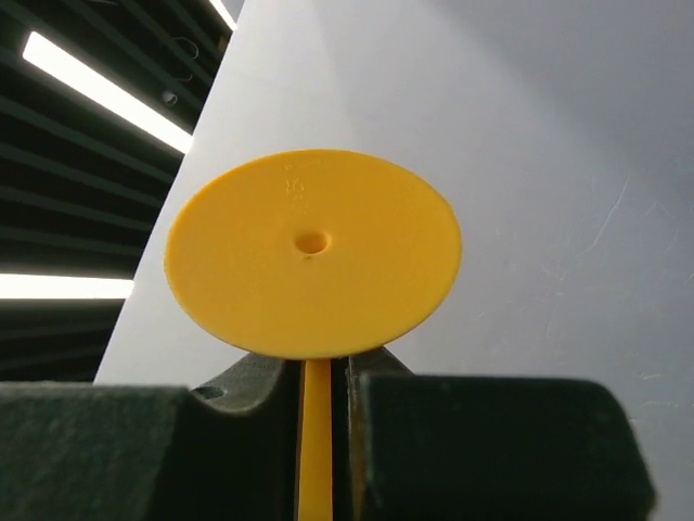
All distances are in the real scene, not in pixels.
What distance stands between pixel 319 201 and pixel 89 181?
222.4 centimetres

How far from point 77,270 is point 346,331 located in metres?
2.431

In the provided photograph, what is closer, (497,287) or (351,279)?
(351,279)

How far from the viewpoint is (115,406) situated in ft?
0.106

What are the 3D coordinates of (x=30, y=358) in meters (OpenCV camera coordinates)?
(-1.465, 0.435, 1.950)

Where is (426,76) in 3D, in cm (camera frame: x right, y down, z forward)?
(11.2, -26.6, 60.2)

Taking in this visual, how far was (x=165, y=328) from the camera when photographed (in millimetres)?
671

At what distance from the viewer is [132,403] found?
3.2 centimetres

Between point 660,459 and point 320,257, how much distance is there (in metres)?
0.623

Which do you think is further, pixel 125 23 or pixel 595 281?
pixel 125 23

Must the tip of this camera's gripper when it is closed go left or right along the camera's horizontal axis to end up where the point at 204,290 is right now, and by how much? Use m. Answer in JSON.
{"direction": "left", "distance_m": 0.025}

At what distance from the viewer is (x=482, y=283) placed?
1.884 ft

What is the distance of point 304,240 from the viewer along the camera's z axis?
0.360 feet

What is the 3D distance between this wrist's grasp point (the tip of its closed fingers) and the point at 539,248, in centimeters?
49.0

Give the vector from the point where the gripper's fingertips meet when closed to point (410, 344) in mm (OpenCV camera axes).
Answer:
(95, 94, 441)

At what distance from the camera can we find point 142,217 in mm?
2396

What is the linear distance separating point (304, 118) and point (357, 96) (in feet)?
0.280

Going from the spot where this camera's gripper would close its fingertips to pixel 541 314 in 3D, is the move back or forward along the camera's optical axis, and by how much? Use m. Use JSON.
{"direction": "forward", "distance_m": 0.408}

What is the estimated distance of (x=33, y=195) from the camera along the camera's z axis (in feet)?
5.690

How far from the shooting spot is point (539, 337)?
0.557m

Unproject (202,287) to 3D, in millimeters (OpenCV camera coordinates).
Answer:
(-34, 5, 99)

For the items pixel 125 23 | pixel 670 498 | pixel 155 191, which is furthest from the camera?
pixel 155 191

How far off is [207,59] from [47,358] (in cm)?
177.9

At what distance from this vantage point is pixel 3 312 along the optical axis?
174.0 cm

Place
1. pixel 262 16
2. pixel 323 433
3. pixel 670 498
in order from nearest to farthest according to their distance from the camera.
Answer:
1. pixel 323 433
2. pixel 670 498
3. pixel 262 16

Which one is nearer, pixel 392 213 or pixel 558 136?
pixel 392 213

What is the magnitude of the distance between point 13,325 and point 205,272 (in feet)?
7.272
